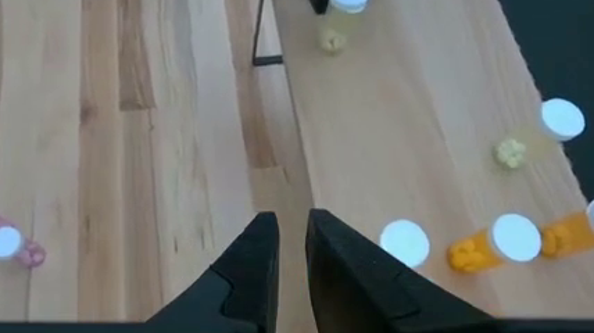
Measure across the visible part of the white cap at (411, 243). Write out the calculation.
Real size ≈ 2.6 cm
Edge pixels: (386, 227), (428, 255)
Size in the image = √((428 - 386)² + (255 - 227)²) = 50 px
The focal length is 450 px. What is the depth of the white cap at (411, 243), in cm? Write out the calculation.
Distance from the camera = focal length · real size / size in the image = 450 · 2.6 / 50 = 23.4 cm
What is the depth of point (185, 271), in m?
0.43
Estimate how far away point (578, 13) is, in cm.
169.6
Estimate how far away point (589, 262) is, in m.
0.30
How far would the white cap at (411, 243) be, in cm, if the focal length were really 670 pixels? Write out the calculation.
Distance from the camera = focal length · real size / size in the image = 670 · 2.6 / 50 = 34.8 cm
